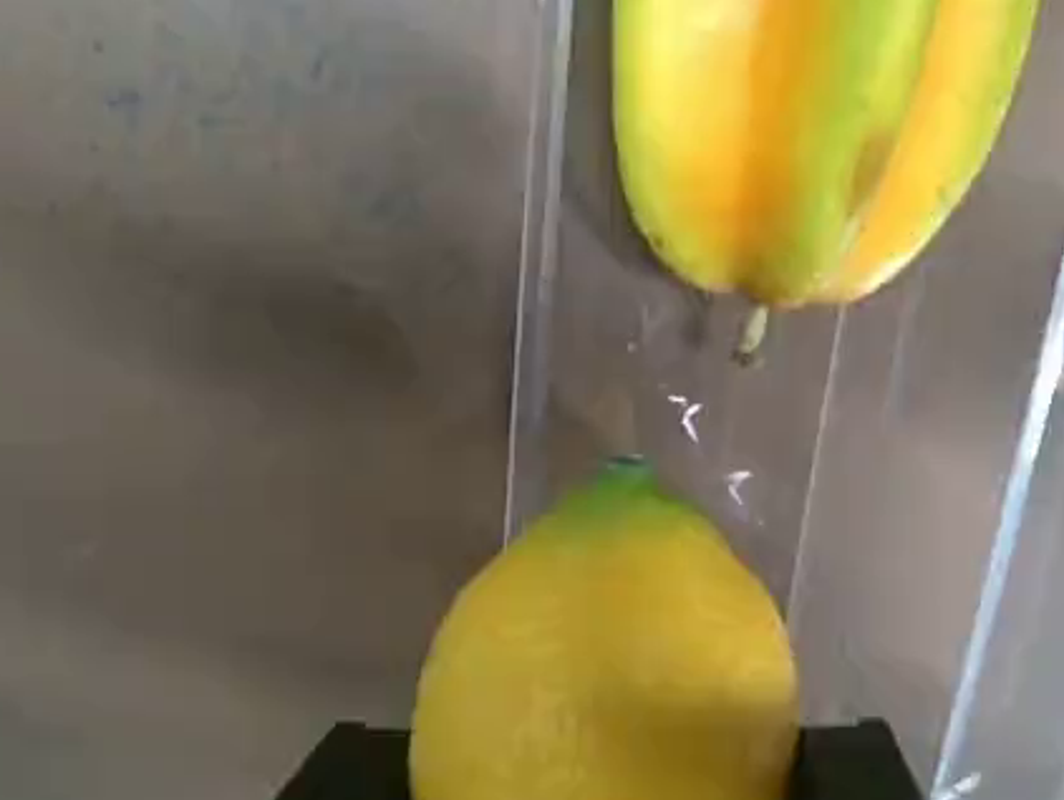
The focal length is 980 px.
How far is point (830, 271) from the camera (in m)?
0.162
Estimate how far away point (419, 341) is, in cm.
20.2
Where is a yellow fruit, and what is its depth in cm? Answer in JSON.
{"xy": [815, 56], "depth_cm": 14.2}
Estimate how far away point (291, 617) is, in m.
0.216
